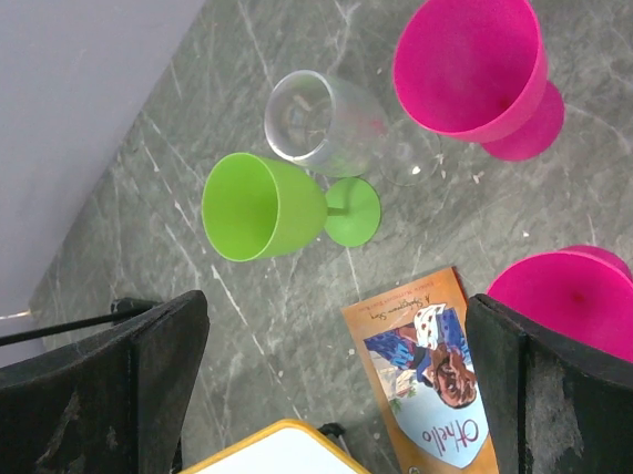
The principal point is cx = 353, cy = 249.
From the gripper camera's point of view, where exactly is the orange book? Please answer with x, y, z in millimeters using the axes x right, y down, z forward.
(54, 84, 437)
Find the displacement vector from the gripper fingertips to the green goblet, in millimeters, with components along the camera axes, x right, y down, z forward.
(-77, -54, 245)
